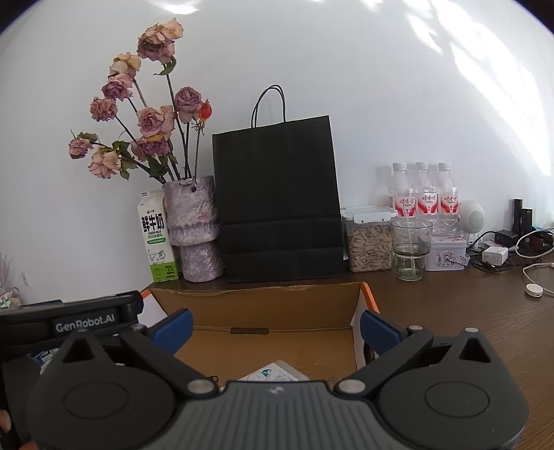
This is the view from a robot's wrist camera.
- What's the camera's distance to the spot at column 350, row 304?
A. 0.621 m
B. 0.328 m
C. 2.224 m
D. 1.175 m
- B. 0.328 m
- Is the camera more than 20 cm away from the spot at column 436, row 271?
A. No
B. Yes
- B. Yes
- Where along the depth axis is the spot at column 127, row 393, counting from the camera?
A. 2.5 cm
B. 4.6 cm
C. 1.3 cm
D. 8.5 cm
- B. 4.6 cm
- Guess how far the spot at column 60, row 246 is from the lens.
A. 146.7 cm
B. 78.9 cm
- B. 78.9 cm
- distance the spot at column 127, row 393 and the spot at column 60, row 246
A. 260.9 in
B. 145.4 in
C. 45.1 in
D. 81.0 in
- C. 45.1 in
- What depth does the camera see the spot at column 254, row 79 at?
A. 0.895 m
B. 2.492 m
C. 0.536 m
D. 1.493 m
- C. 0.536 m
